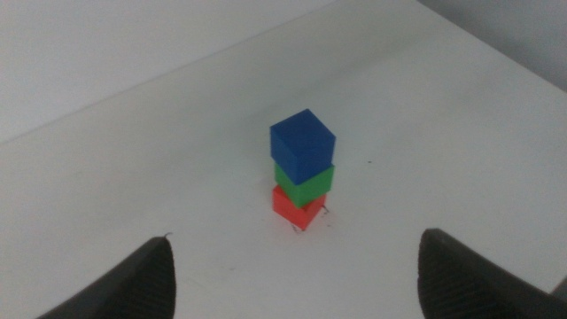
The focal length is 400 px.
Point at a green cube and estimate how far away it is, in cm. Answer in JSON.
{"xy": [302, 193], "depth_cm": 45.8}
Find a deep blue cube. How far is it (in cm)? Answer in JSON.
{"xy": [302, 137], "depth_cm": 41.4}
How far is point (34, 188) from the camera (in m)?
0.556
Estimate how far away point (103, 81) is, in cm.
64.2
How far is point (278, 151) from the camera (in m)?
0.433
